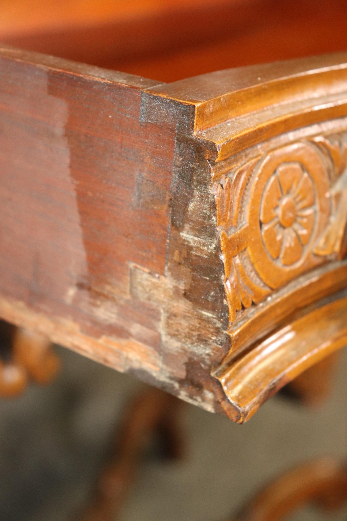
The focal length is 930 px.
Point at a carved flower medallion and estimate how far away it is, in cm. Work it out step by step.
Pixel: (288, 213)
Opposite edges: (283, 265), (293, 162)
Size in the image = √((293 - 283)² + (265 - 162)²) = 103 px
Actual size ≈ 3.7 cm
Distance = focal length × actual size / size in the image = 930 × 3.7 / 103 = 33.4 cm
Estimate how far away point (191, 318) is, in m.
0.319
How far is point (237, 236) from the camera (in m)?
0.309
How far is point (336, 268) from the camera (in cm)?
36.4
